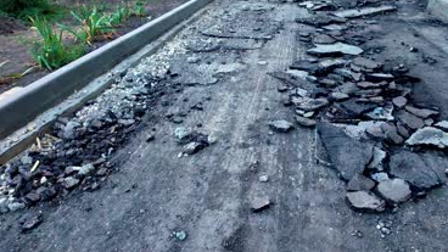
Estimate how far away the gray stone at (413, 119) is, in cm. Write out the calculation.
Edges: (398, 114), (423, 126)
True span ≈ 28.6 cm
Apparent span = sqrt((423 - 398)^2 + (126 - 114)^2) = 28 px
Focal length ≈ 330 px
Depth = focal length * true span / apparent span = 330 * 28.6 / 28 = 337.1 cm
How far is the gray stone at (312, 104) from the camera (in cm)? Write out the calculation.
Edges: (296, 105), (328, 103)
True span ≈ 37.3 cm
Apparent span = sqrt((328 - 296)^2 + (105 - 103)^2) = 32 px
Depth = focal length * true span / apparent span = 330 * 37.3 / 32 = 384.7 cm
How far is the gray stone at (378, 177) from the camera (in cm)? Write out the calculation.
Edges: (372, 178), (387, 174)
True span ≈ 13.5 cm
Apparent span = sqrt((387 - 372)^2 + (178 - 174)^2) = 16 px
Depth = focal length * true span / apparent span = 330 * 13.5 / 16 = 278.4 cm
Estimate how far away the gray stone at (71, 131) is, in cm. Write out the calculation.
Edges: (62, 128), (79, 128)
True span ≈ 17.4 cm
Apparent span = 79 - 62 = 17 px
Depth = focal length * true span / apparent span = 330 * 17.4 / 17 = 337.8 cm
